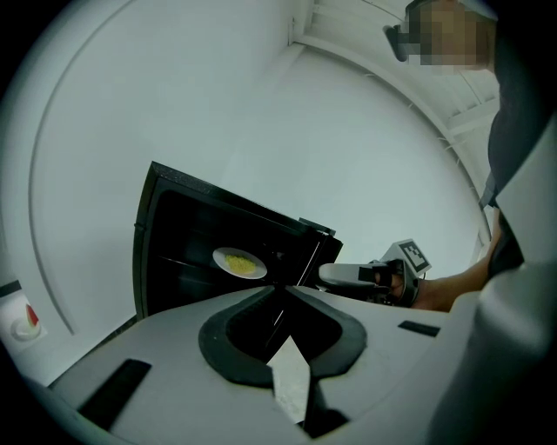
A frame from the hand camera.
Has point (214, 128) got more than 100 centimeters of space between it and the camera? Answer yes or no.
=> No
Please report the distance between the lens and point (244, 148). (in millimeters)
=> 872 millimeters, roughly.
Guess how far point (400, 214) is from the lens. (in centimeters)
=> Depth: 91.7 centimeters.
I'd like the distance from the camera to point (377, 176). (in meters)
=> It's 0.886 meters away.
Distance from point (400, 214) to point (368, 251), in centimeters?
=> ~46.0 centimeters
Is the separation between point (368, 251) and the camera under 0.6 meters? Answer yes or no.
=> No
